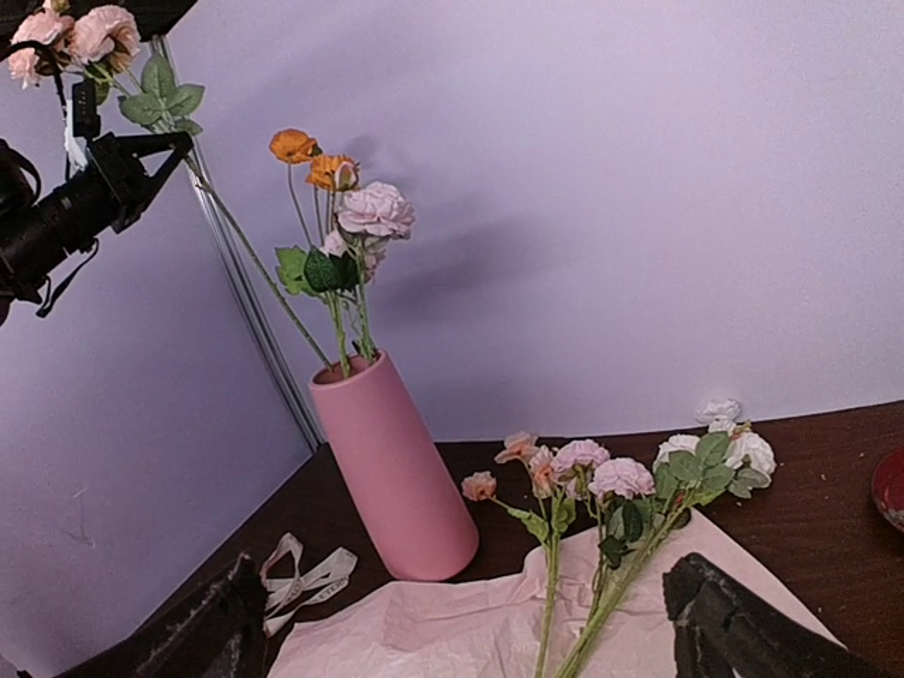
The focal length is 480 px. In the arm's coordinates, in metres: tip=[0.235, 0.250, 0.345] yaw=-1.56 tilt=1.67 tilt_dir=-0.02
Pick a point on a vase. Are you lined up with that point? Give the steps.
Vase: at (403, 490)
Where the gripper would land if lowered vertically: below the image
Gap right in the image ≈ -0.127 m
Gap up in the image ≈ 0.328 m
Image right, in the arm's axes = (cos(yaw), sin(yaw)) = (cos(-1.56), sin(-1.56)) = (0.011, -1.000)
Image up, in the arm's axes = (-sin(yaw), cos(yaw)) = (1.000, 0.011)
Move = gap right × image right + gap up × image up = -0.127 × (0.011, -1.000) + 0.328 × (1.000, 0.011) = (0.327, 0.131) m
Target = tip + move = (0.235, 0.250) + (0.327, 0.131) = (0.562, 0.381) m
Length of the move = √(0.327² + 0.131²) = 0.352 m
Lined up (within 0.02 m)? 0.352 ≥ 0.02, so no
